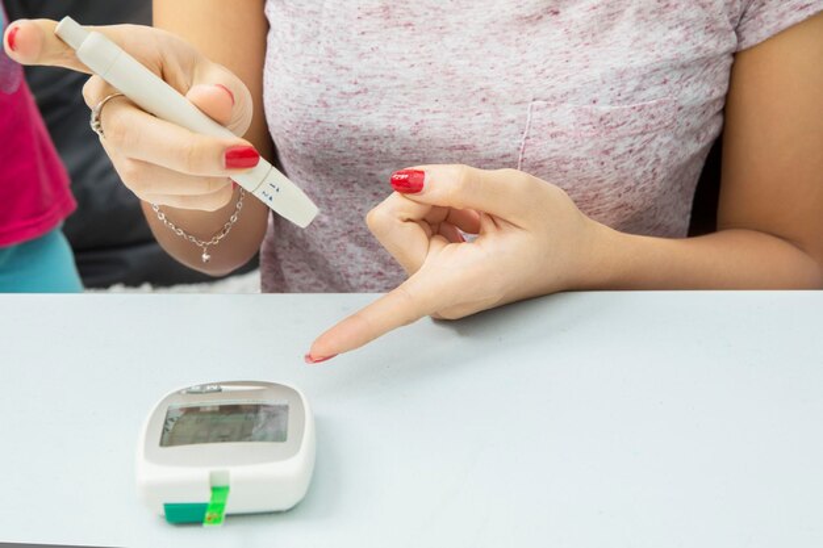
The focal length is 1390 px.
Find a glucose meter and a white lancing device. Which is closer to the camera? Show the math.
Glucose meter: at (226, 451), depth ≈ 51.5 cm
White lancing device: at (180, 114), depth ≈ 57.9 cm
Comparison: 51.5 < 57.9
Closer to the camera: glucose meter
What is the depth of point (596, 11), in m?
0.719
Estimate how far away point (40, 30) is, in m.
0.544
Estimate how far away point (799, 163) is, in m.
0.756
